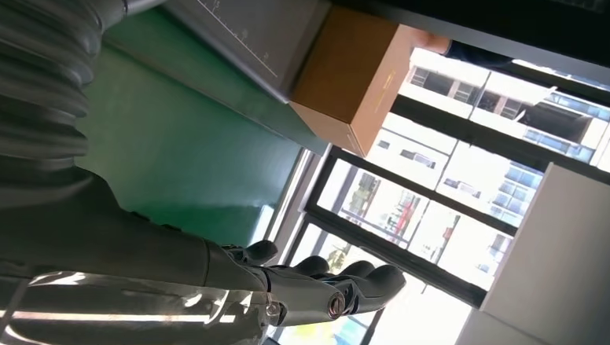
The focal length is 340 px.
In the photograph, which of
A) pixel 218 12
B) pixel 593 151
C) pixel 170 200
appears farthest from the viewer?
pixel 593 151

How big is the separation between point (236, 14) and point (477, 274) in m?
2.25

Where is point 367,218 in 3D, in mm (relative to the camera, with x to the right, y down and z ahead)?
(440, 321, 2367)

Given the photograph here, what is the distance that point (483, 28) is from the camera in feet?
1.24

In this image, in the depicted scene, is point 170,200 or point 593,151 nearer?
point 170,200

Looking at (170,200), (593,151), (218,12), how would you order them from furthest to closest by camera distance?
(593,151) → (170,200) → (218,12)

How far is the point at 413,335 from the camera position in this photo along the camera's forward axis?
214.4 centimetres

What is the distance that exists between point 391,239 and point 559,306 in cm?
97.6

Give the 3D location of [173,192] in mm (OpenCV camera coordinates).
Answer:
(-155, 23, 403)

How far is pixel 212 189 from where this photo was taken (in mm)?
470

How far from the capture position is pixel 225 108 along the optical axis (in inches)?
16.50

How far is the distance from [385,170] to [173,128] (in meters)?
2.15

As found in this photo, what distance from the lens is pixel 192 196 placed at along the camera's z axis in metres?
0.44

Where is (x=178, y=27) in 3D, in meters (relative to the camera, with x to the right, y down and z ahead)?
(-0.110, -0.125, 0.296)

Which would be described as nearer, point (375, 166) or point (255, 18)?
point (255, 18)

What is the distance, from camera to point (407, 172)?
2.34 metres

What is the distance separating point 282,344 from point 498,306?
1476 mm

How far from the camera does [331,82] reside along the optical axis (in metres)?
0.47

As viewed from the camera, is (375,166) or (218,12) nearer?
(218,12)

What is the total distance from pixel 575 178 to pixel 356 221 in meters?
1.32

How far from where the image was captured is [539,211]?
6.061ft

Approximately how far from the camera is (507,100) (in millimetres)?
2272

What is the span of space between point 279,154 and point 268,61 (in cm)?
22.8
